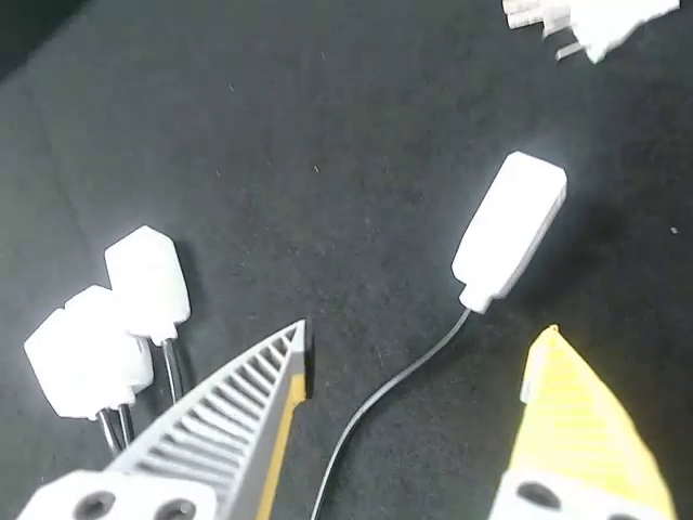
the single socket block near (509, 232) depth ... 17 centimetres.
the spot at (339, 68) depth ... 26 centimetres.
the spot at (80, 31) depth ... 36 centimetres.
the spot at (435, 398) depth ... 19 centimetres.
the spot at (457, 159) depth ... 22 centimetres.
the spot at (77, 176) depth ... 31 centimetres.
